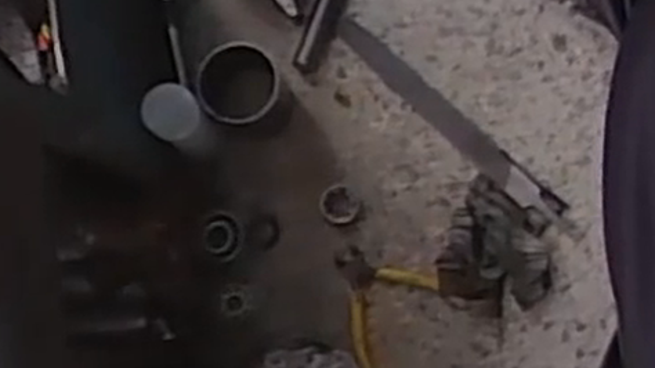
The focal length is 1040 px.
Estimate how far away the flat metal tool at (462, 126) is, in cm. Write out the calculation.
Edge pixels: (338, 23), (574, 234)
True size across the line of sight ≈ 29.0 cm
Size in pixels = sqrt((574 - 338)^2 + (234 - 23)^2) = 317 px
Distance = focal length * true size / size in pixels = 1040 * 29.0 / 317 = 95.1 cm
